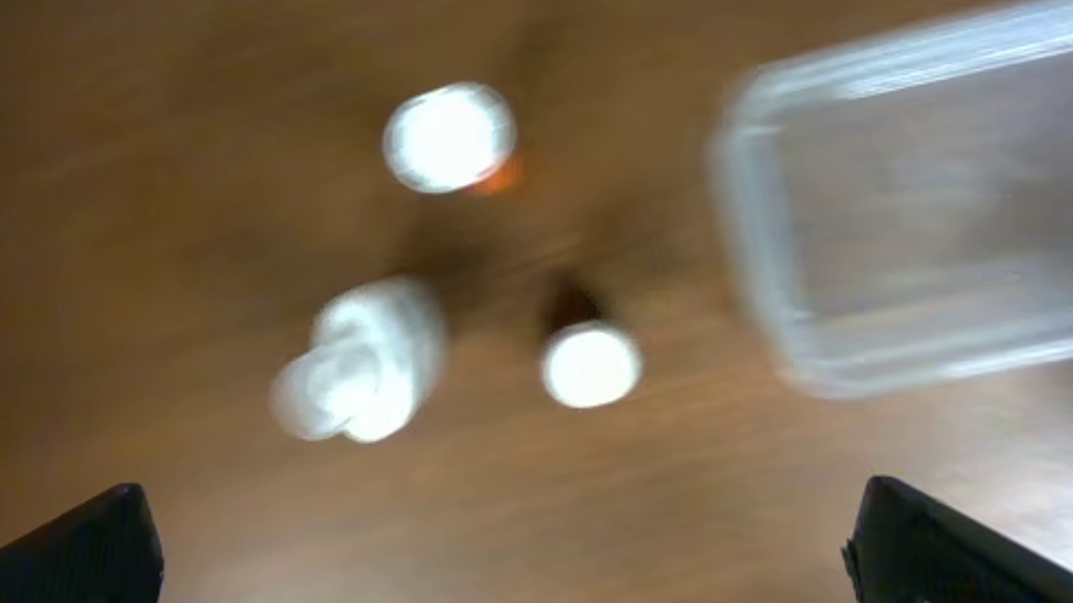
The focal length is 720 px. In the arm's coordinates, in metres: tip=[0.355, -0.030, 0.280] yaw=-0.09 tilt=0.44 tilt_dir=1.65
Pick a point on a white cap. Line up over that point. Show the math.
White cap: at (590, 371)
Where the gripper would land: (553, 317)
Offset right in the image ≈ 0.016 m
Offset up in the image ≈ -0.011 m
Image right, in the arm's axes = (cos(yaw), sin(yaw)) = (cos(-0.09), sin(-0.09)) = (0.996, -0.090)
Image up, in the arm's axes = (-sin(yaw), cos(yaw)) = (0.090, 0.996)
Move = offset right × image right + offset up × image up = 0.016 × (0.996, -0.090) + (-0.011) × (0.090, 0.996) = (0.015, -0.012) m
Goal = tip + move = (0.355, -0.030) + (0.015, -0.012) = (0.370, -0.042) m
Length of the move = √(0.015² + (-0.012)²) = 0.019 m
Already lined up (within 0.02 m)? 0.019 < 0.02, so yes
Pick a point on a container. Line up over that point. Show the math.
Container: at (965, 162)
Where the gripper would land: (553, 317)
Offset right in the image ≈ 0.209 m
Offset up in the image ≈ 0.083 m
Image right, in the arm's axes = (cos(yaw), sin(yaw)) = (cos(-0.09), sin(-0.09)) = (0.996, -0.090)
Image up, in the arm's axes = (-sin(yaw), cos(yaw)) = (0.090, 0.996)
Move = offset right × image right + offset up × image up = 0.209 × (0.996, -0.090) + 0.083 × (0.090, 0.996) = (0.216, 0.064) m
Goal = tip + move = (0.355, -0.030) + (0.216, 0.064) = (0.571, 0.034) m
Length of the move = √(0.216² + 0.064²) = 0.225 m
Already lined up (within 0.02 m)? 0.225 ≥ 0.02, so no
